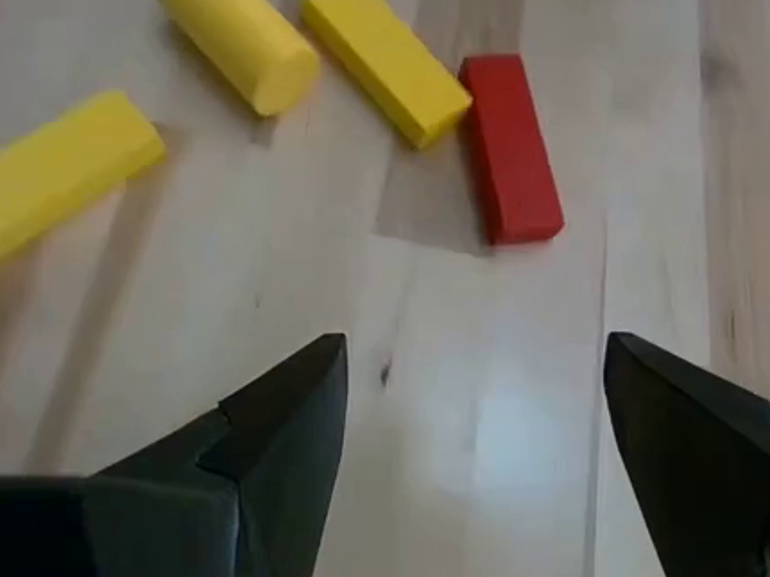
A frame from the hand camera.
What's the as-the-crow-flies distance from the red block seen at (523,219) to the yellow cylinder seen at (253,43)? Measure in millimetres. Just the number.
111
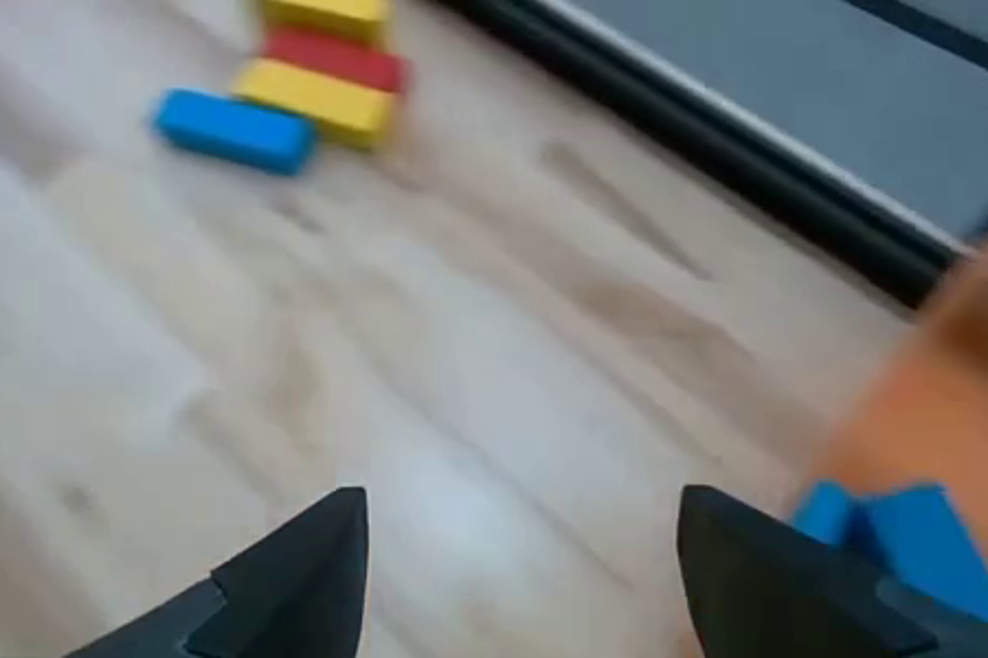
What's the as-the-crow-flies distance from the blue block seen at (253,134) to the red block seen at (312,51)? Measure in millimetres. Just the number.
60
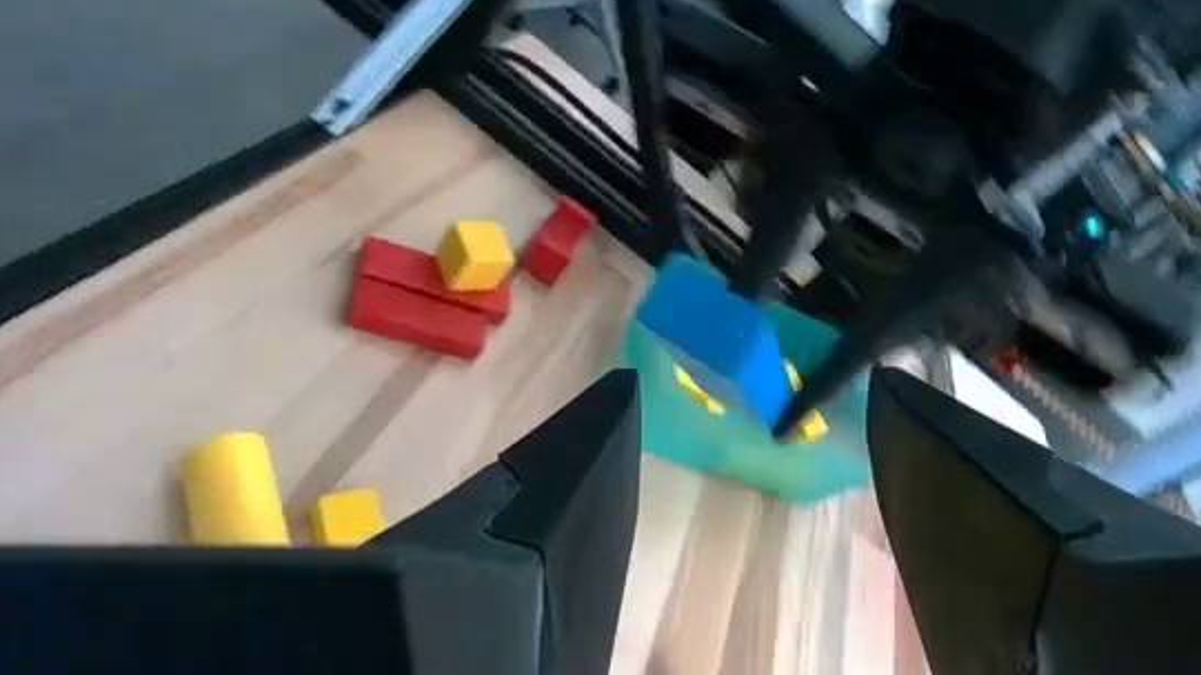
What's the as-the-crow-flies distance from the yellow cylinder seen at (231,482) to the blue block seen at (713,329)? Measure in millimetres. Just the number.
212
